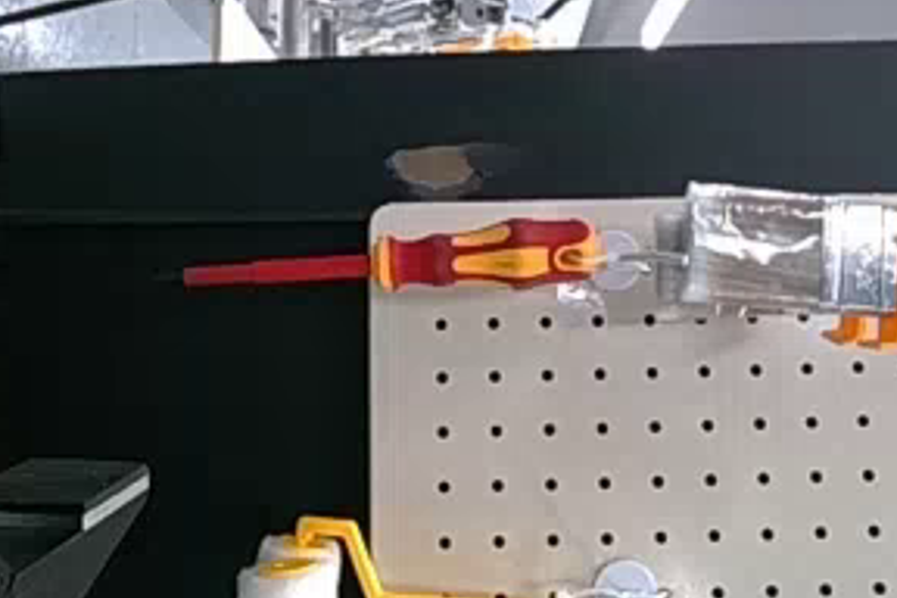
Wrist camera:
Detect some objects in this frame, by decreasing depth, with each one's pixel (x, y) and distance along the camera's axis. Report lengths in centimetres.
1. clear suction cup hook: [627, 263], 37.6 cm
2. red yellow screwdriver: [518, 253], 29.3 cm

